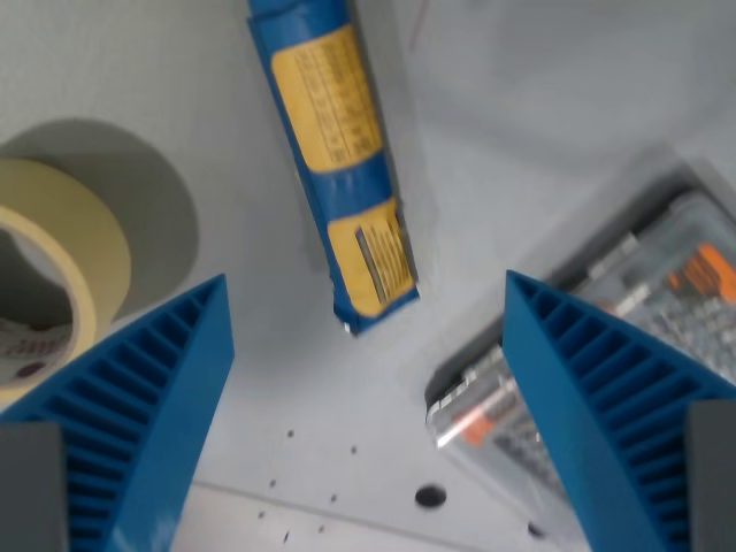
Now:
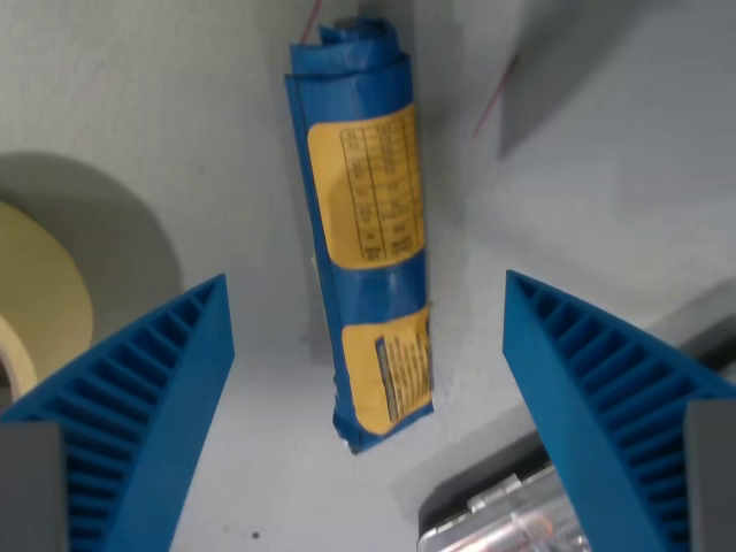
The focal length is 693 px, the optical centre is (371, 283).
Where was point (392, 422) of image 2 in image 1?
[382, 304]
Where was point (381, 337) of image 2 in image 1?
[359, 228]
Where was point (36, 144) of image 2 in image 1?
[64, 111]
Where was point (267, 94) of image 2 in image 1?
[238, 41]
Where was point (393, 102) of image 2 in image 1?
[332, 23]
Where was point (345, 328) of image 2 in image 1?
[329, 224]
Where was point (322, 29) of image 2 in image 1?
out of view
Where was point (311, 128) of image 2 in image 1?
[272, 56]
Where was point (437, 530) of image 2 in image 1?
[440, 405]
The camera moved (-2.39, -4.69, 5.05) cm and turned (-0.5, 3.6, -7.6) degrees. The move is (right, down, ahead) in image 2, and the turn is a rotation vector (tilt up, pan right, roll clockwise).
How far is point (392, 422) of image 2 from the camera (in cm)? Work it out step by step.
Match in image 1: (382, 304)
Lens distortion: small
Without the rotation = (382, 304) rotated by (0.5, -3.6, 7.6) degrees = (336, 296)
Shift in y = 296 - 422 = -126 px
Pixels from centre = 296 - 283 = 13 px
Depth = (focal length * move down - pixels from centre * move ahead) / shift = (693 * (-4.69) - 13 * 5.05) / (-126) = (-3250.17 - 65.65) / (-126) = -3315.82 / (-126) = 26.3 cm
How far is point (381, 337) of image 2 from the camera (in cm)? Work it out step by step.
Match in image 1: (359, 228)
Lens distortion: small
Without the rotation = (359, 228) rotated by (0.5, -3.6, 7.6) degrees = (323, 218)
Shift in y = 218 - 337 = -119 px
Pixels from centre = 218 - 283 = -65 px
Depth = (focal length * move down - pixels from centre * move ahead) / shift = (693 * (-4.69) - (-65) * 5.05) / (-119) = (-3250.17 - (-328.25)) / (-119) = -2921.92 / (-119) = 24.6 cm
